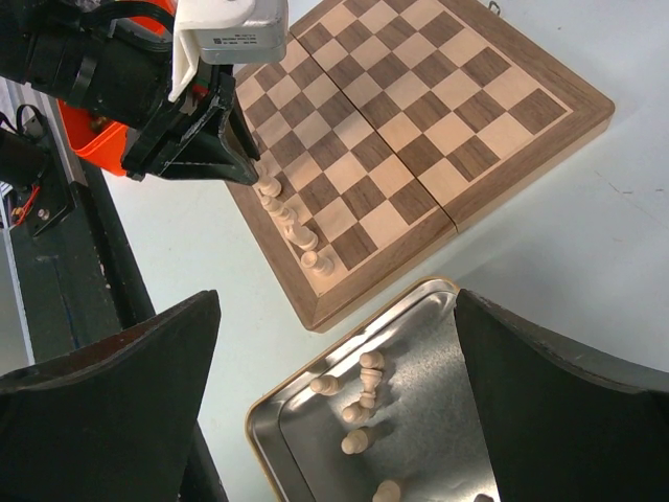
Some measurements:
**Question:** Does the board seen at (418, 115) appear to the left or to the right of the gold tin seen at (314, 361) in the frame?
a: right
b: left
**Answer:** a

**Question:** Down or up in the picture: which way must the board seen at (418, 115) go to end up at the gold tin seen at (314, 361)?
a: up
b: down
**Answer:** b

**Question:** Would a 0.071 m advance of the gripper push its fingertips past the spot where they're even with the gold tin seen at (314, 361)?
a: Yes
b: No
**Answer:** a

